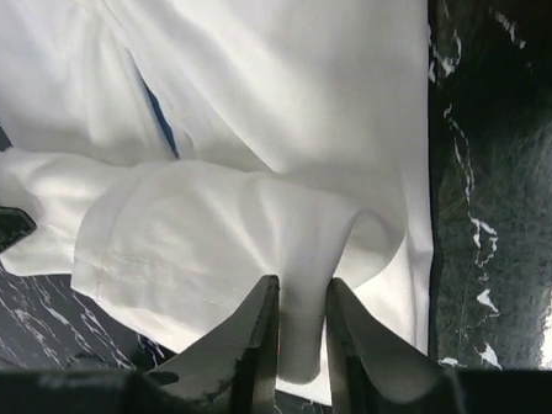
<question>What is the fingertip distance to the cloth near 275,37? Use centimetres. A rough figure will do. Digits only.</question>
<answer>7</answer>
